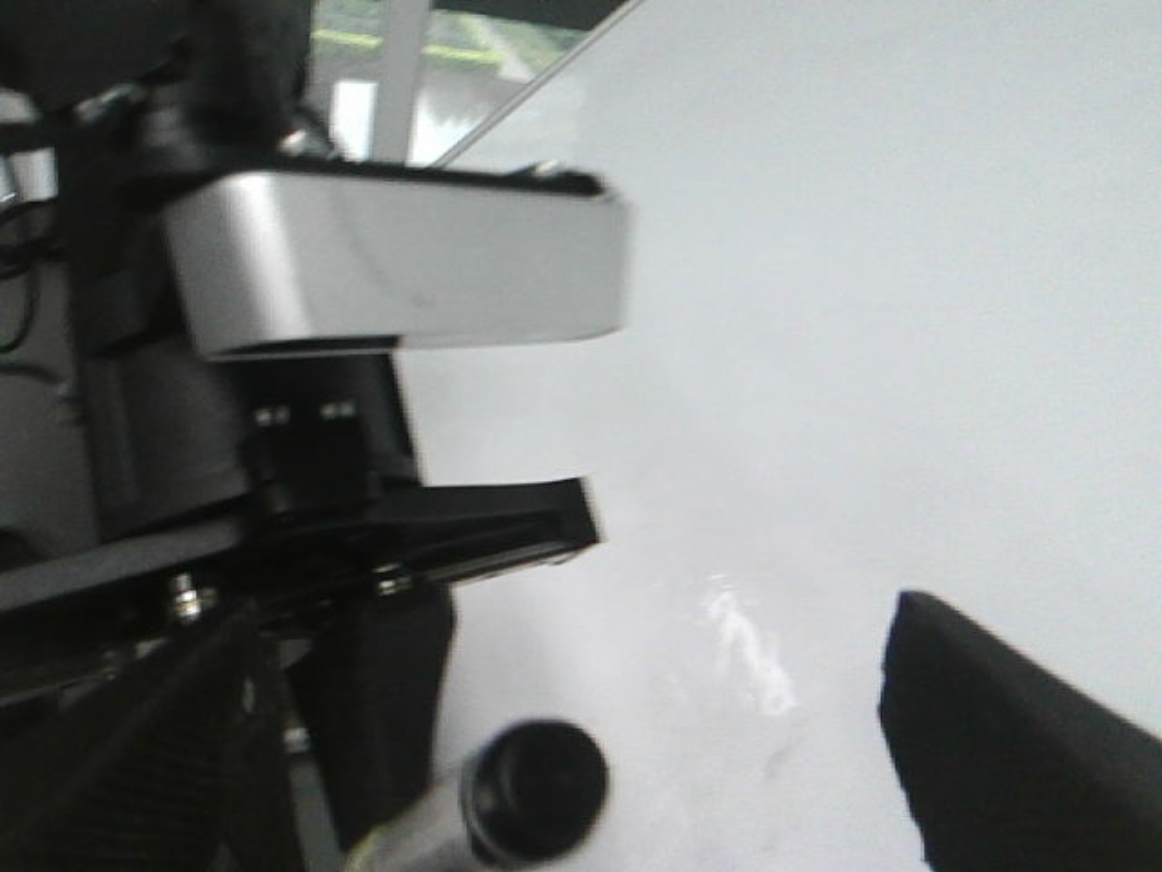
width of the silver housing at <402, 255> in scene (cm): 2.5
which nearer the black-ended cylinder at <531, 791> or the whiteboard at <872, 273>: black-ended cylinder
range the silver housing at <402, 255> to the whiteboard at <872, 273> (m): 0.357
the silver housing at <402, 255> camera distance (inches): 4.9
